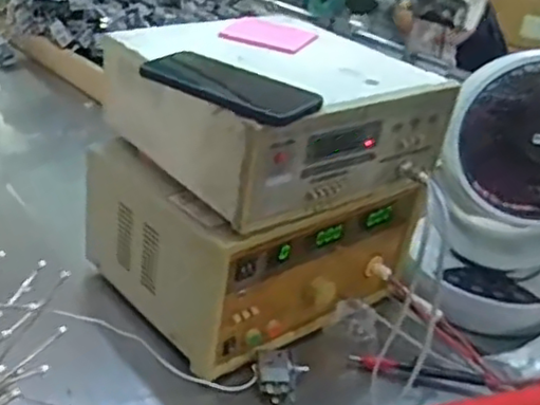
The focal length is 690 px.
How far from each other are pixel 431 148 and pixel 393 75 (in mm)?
100

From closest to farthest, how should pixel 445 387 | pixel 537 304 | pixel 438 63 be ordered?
1. pixel 445 387
2. pixel 537 304
3. pixel 438 63

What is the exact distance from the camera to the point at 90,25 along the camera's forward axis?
55.34 inches

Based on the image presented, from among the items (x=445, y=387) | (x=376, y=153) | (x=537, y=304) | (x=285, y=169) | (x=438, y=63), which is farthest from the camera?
(x=438, y=63)

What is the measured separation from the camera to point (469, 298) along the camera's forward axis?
0.87 meters

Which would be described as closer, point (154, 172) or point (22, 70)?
point (154, 172)

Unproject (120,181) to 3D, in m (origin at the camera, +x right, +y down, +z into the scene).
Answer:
(-0.166, -0.024, 0.753)

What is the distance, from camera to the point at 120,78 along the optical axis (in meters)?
0.75

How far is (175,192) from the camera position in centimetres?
70.4

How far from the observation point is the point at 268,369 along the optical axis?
73.7cm

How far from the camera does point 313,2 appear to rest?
1.78m

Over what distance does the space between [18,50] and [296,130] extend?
1001 millimetres

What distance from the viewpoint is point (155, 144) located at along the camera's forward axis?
0.72 meters

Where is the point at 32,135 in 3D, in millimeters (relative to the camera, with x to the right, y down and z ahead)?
(-532, -151, 1489)

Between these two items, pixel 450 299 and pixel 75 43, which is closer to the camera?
pixel 450 299

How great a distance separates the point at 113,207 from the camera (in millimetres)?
776

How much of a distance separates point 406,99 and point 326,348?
30.6 cm

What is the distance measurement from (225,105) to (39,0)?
93.2 cm

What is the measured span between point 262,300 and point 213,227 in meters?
0.12

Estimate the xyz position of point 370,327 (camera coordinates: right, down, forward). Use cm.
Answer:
(11.1, 14.2, 81.1)

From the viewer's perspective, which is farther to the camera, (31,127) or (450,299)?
(31,127)

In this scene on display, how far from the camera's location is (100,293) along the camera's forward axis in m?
0.83

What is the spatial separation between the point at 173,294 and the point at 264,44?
29.4cm
